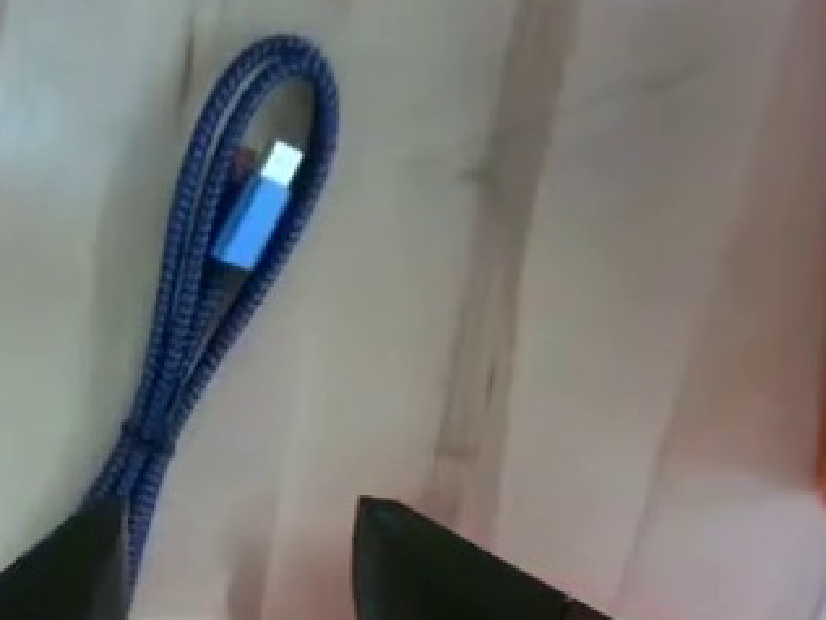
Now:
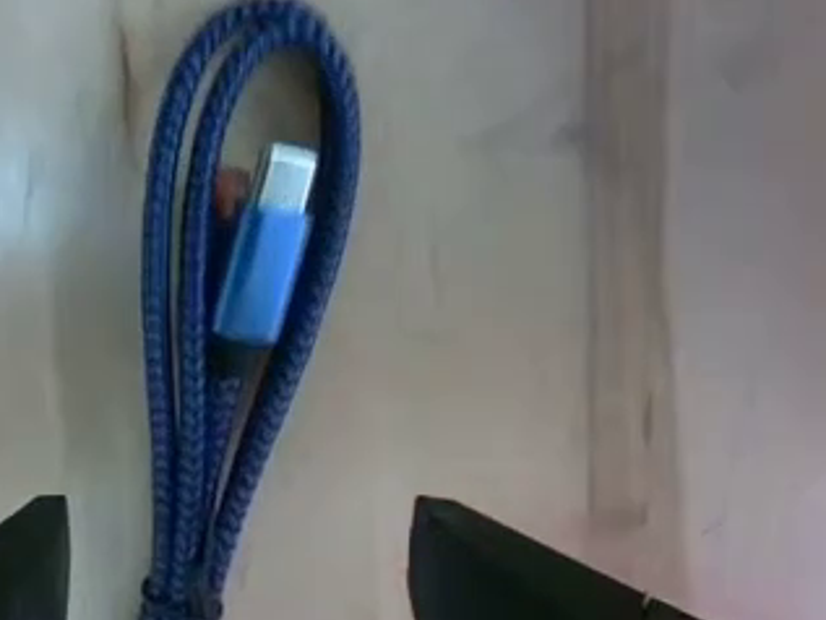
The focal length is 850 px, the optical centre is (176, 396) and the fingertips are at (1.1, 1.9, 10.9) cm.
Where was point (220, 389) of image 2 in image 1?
[207, 295]
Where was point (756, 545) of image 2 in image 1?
[549, 491]
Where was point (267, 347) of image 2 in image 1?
[244, 273]
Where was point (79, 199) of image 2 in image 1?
[135, 143]
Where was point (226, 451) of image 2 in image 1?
[201, 340]
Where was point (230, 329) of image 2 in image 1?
[223, 256]
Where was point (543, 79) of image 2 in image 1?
[461, 131]
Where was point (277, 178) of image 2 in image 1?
[275, 161]
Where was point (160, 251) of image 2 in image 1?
[187, 194]
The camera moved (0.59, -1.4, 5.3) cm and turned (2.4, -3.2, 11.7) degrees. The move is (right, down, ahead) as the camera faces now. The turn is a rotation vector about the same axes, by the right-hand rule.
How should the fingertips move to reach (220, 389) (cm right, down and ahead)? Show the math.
Match in image 1: (207, 295)
Lens distortion: small
With the camera's turn undone = (207, 295) rotated by (-2.4, 3.2, -11.7) degrees = (237, 321)
Parallax in y = 321 - 389 = -68 px
Pixels from centre = 321 - 396 = -75 px
Depth = (focal length * move down - pixels from centre * move ahead) / parallax = (850 * (-1.4) - (-75) * 5.3) / (-68) = (-1190 - (-397.5)) / (-68) = -792.5 / (-68) = 11.7 cm
Right of the camera = (x - centre x) * depth / focal length = (220 - 176) * 11.7 / 850 = 0.6 cm
Down from the camera = (y - centre y) * depth / focal length = (389 - 396) * 11.7 / 850 = -0.1 cm
Offset = (right, down, depth) - fingertips = (0.6, -0.1, 11.7) - (1.1, 1.9, 10.9) = (-0.5, -2.0, 0.8) cm
Between the fingers? maybe
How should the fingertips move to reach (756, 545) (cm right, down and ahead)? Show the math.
Match in image 1: (549, 491)
Lens distortion: small
With the camera's turn undone = (549, 491) rotated by (-2.4, 3.2, -11.7) degrees = (624, 445)
Parallax in x = 624 - 756 = -132 px
Pixels from centre = 624 - 176 = 448 px
Depth = (focal length * move right - pixels from centre * move ahead) / parallax = (850 * 0.59 - 448 * 5.3) / (-132) = (501.5 - 2374.4) / (-132) = -1872.9 / (-132) = 14.2 cm
Right of the camera = (x - centre x) * depth / focal length = (756 - 176) * 14.2 / 850 = 9.7 cm
Down from the camera = (y - centre y) * depth / focal length = (545 - 396) * 14.2 / 850 = 2.5 cm
Offset = (right, down, depth) - fingertips = (9.7, 2.5, 14.2) - (1.1, 1.9, 10.9) = (8.6, 0.6, 3.3) cm
Between the fingers? no
